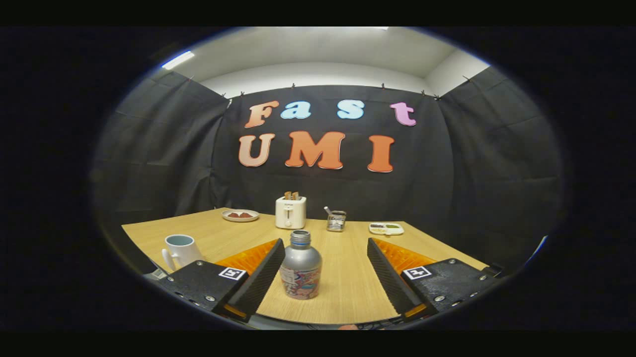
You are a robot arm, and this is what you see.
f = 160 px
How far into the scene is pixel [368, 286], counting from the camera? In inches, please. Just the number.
11.1

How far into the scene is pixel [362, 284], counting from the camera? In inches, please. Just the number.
11.6

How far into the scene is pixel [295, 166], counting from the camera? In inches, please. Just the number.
42.4

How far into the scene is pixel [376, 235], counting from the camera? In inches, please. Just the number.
27.1

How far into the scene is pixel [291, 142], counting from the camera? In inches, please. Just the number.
43.0

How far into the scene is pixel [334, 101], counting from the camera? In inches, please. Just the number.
41.8

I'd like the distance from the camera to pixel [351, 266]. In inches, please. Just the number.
15.8

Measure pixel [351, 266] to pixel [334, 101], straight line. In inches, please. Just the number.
46.5

